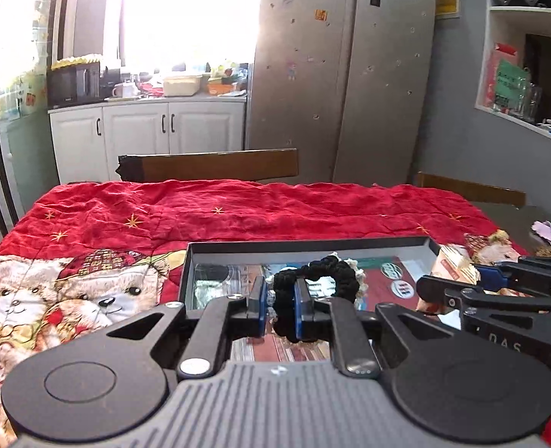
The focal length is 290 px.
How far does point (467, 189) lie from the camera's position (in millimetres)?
709

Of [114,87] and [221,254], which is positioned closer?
[221,254]

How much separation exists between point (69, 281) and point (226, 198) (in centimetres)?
27.7

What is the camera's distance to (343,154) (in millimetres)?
1375

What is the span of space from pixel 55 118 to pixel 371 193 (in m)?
1.947

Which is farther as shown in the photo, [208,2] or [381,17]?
[208,2]

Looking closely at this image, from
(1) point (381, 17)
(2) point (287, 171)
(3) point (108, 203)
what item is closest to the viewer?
(3) point (108, 203)

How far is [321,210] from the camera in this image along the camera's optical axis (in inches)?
18.65

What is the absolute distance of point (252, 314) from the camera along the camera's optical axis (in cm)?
10.1

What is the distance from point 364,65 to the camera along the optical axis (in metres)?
1.157

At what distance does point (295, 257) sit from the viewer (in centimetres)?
33.2

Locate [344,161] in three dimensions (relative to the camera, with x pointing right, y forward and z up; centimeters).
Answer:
(35.2, 139.4, 31.7)

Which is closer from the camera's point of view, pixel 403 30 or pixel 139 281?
pixel 139 281

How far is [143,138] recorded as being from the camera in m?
1.540

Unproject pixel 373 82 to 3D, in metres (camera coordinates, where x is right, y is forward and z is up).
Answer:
(0.473, 1.203, 0.686)

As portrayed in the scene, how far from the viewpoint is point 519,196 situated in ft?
2.272

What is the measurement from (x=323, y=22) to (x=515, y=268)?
1290 mm

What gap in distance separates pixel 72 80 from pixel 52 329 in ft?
5.982

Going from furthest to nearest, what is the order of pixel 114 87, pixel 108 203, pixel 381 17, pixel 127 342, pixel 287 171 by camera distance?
pixel 114 87 → pixel 381 17 → pixel 287 171 → pixel 108 203 → pixel 127 342

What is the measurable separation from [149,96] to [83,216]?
141.5 cm

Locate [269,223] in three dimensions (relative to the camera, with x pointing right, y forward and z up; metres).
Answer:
(-0.009, 0.411, 0.001)

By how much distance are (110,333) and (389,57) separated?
4.894ft

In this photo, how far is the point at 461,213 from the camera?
506 mm
